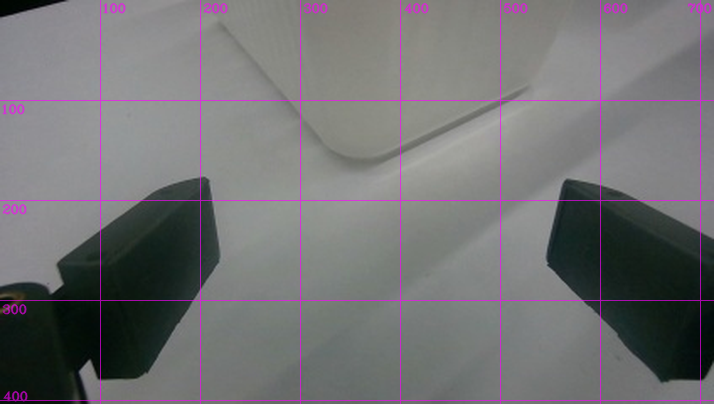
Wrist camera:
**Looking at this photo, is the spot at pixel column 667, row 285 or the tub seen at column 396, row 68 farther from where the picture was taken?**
the tub seen at column 396, row 68

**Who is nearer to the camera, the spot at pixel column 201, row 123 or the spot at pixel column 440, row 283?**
the spot at pixel column 440, row 283

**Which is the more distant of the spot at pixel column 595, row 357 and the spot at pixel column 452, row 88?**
the spot at pixel column 452, row 88

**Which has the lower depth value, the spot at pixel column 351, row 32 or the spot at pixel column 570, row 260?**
the spot at pixel column 570, row 260

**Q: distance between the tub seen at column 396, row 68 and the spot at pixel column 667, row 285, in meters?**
0.104 metres

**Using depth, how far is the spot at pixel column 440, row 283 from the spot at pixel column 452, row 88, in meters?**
0.086 metres

